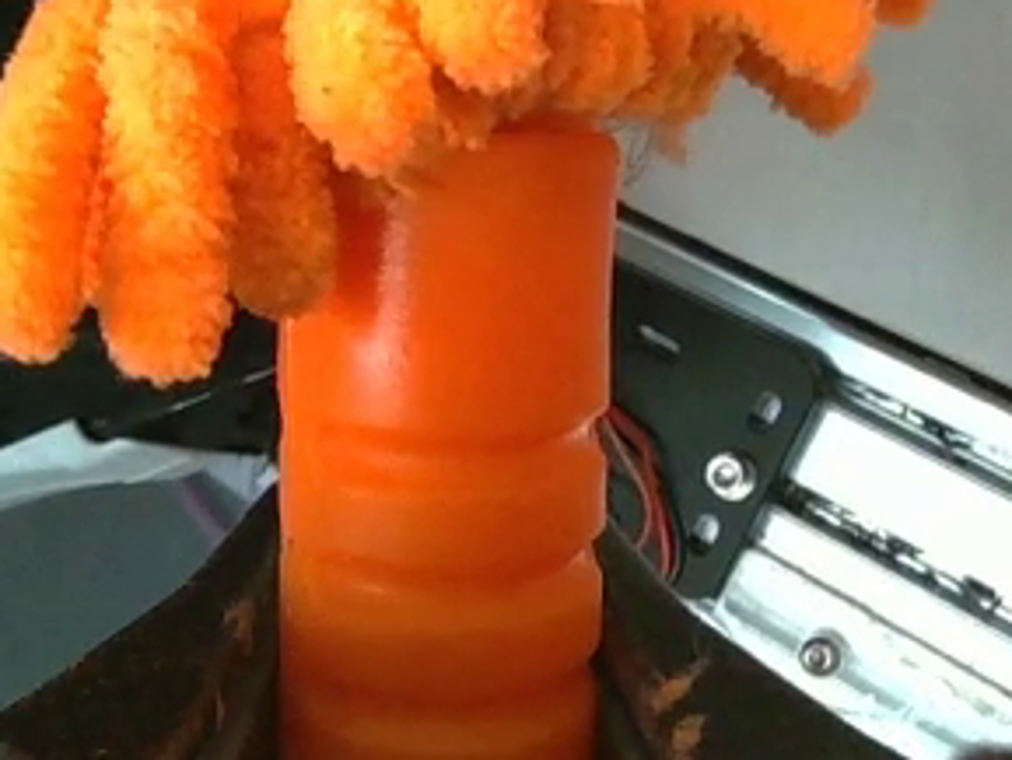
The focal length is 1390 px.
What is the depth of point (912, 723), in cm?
33.5
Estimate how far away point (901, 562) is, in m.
0.341
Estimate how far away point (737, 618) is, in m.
0.357
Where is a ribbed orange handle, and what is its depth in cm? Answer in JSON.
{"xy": [449, 372], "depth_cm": 9.7}
